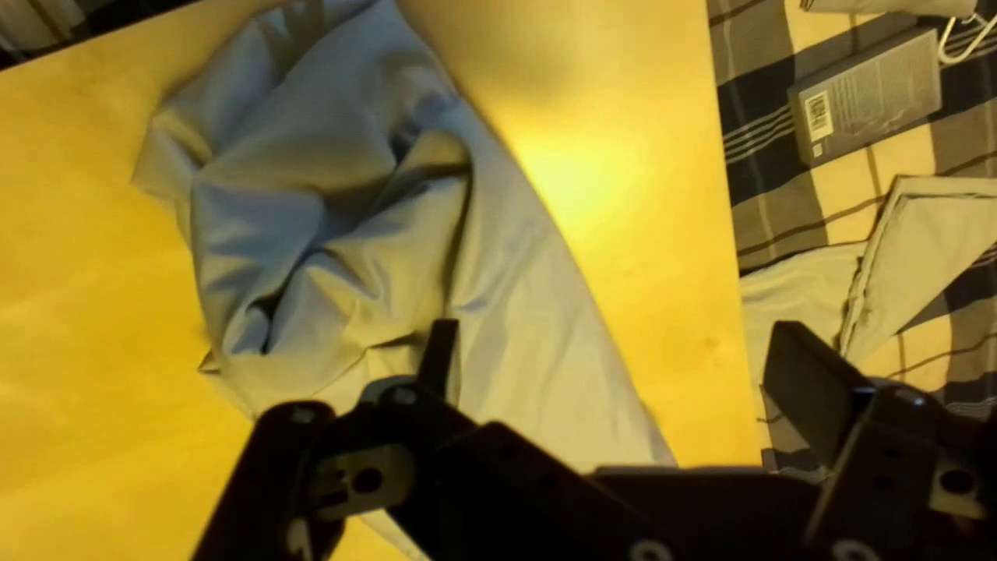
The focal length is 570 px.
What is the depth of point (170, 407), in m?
0.329
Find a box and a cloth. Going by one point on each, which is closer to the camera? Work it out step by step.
Box: at (868, 97), depth ≈ 70.9 cm
Cloth: at (350, 171), depth ≈ 26.1 cm
Compare the depths: 26.1 < 70.9
Closer: cloth
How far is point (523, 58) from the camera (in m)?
0.260
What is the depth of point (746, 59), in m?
0.681
